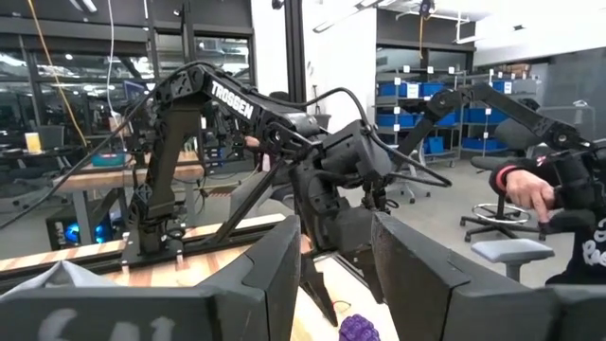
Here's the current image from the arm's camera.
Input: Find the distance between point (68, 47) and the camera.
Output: 145.6 inches or so.
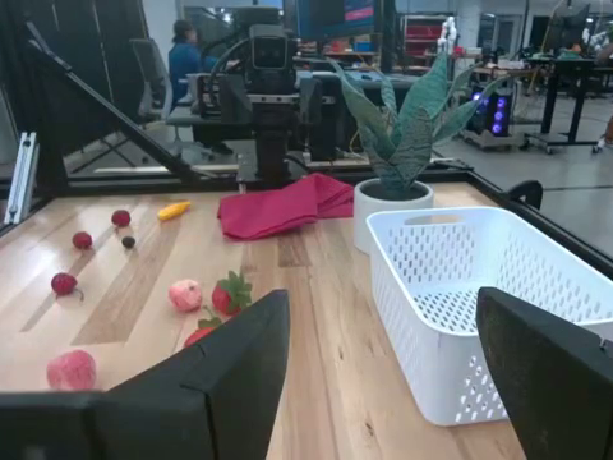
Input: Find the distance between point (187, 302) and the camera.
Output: 15.9 inches or so.
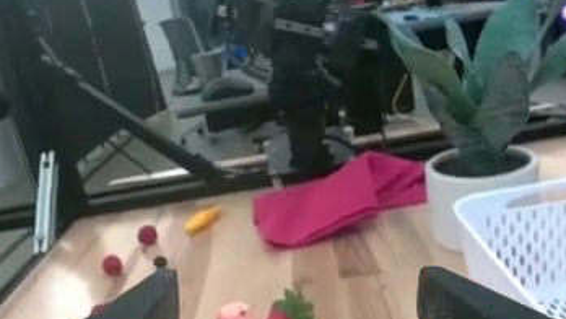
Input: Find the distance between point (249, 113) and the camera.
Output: 44.5 inches or so.
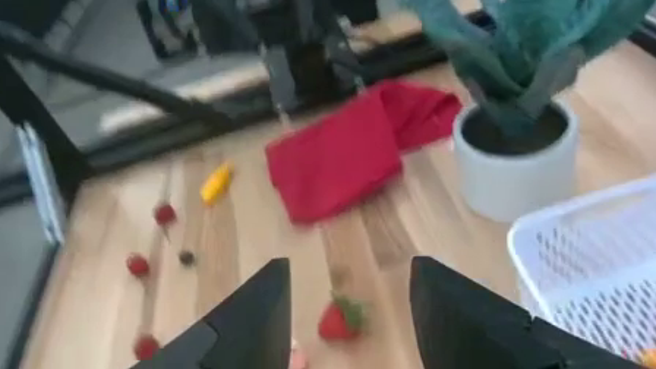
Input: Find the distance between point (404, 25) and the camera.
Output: 28.3 inches or so.
